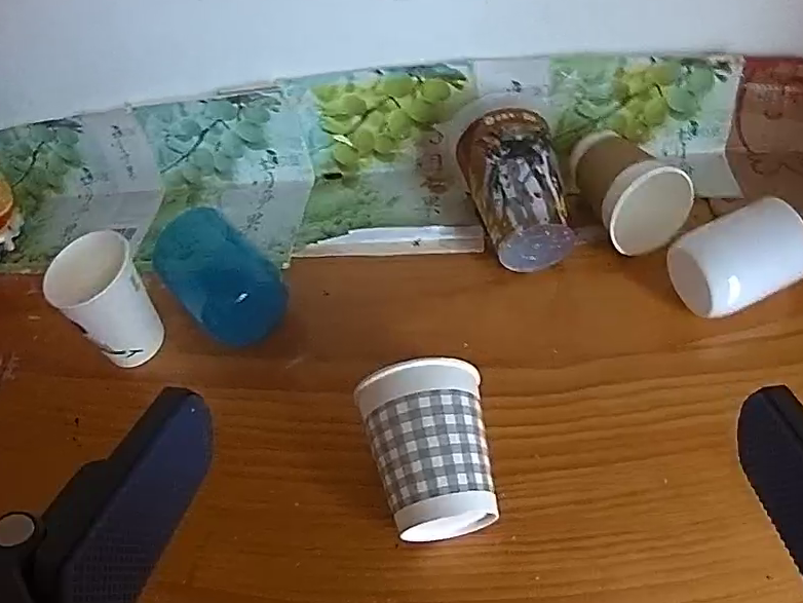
Which way the white mug moves to reach the printed cup @ <520, 193>, left or right in the image: left.
Along the image's vertical axis, the grey-and-white checked paper cup @ <428, 446> is displaced from the blue cup @ <220, 273> in this direction: down.
To be in the horizontal centre of the wrist-camera image, the brown cup @ <631, 190> would need to be nudged to the left.
